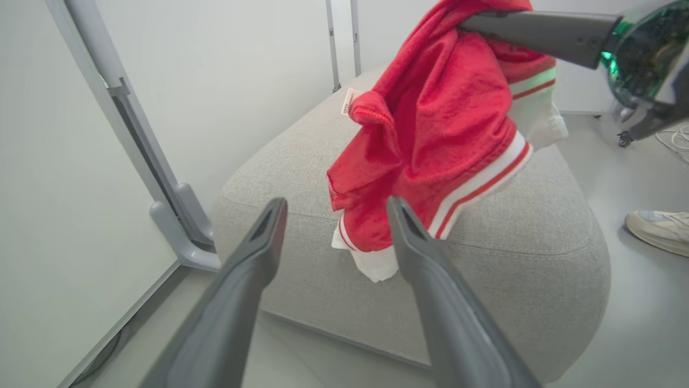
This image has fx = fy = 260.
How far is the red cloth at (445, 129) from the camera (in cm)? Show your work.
True span ≈ 8.7 cm
Edge pixels: (381, 76), (487, 164)
Span in pixels = √((487 − 381)² + (164 − 76)²) = 138 px
Distance = focal length × true span ÷ span in pixels = 260 × 8.7 ÷ 138 = 16.4 cm
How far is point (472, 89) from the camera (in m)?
0.153
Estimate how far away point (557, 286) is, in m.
0.255
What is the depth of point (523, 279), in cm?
26.2
